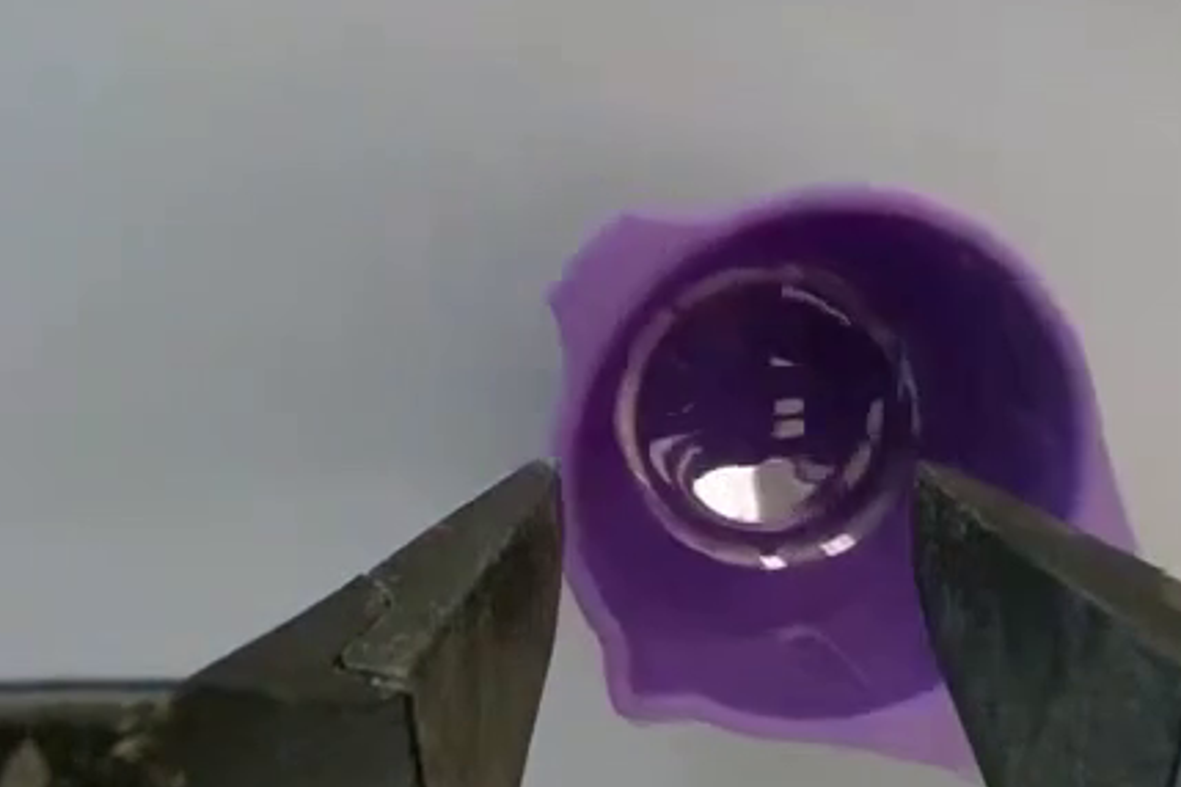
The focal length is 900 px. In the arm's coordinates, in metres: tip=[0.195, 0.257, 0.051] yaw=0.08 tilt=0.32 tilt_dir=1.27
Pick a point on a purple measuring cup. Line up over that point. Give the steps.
Purple measuring cup: at (830, 430)
Where the gripper would land: (684, 442)
Offset right in the image: about 0.025 m
Offset up in the image: about 0.002 m
Image right, in the arm's axes = (cos(yaw), sin(yaw)) = (cos(0.08), sin(0.08)) = (0.997, 0.080)
Image up, in the arm's axes = (-sin(yaw), cos(yaw)) = (-0.080, 0.997)
Move = offset right * image right + offset up * image up = 0.025 * (0.997, 0.080) + 0.002 * (-0.080, 0.997) = (0.025, 0.004) m
Goal = tip + move = (0.195, 0.257) + (0.025, 0.004) = (0.220, 0.261) m
Length of the move = sqrt(0.025^2 + 0.004^2) = 0.025 m
Lined up before moving (within 0.02 m)? 0.025 >= 0.02, so no
